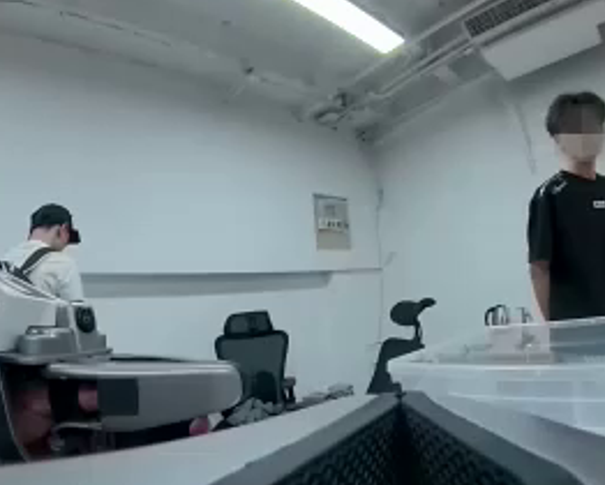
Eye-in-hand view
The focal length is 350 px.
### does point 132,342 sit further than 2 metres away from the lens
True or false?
true

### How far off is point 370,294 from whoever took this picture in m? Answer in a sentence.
The distance from the camera to point 370,294 comes out to 3.68 metres.

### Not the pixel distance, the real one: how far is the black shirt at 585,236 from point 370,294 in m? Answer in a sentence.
The vector from the black shirt at 585,236 to point 370,294 has a length of 2.82 metres.

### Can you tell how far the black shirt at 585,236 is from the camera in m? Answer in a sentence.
Seen from the camera, the black shirt at 585,236 lies at a depth of 0.93 metres.

